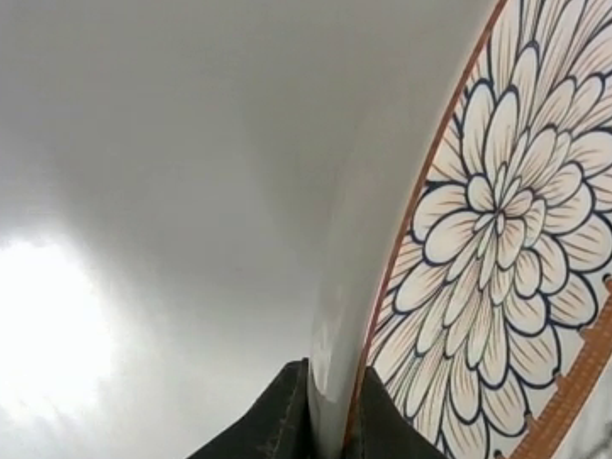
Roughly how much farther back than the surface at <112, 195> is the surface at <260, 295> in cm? 3.5 cm
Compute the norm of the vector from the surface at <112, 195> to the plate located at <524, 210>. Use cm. 12.1 cm
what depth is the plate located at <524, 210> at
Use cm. 20.4 cm
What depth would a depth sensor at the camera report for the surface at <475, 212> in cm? 18.1 cm
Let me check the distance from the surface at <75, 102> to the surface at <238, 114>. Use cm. 4.3 cm
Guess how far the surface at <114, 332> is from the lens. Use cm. 18.7 cm
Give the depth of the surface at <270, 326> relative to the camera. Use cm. 21.6 cm
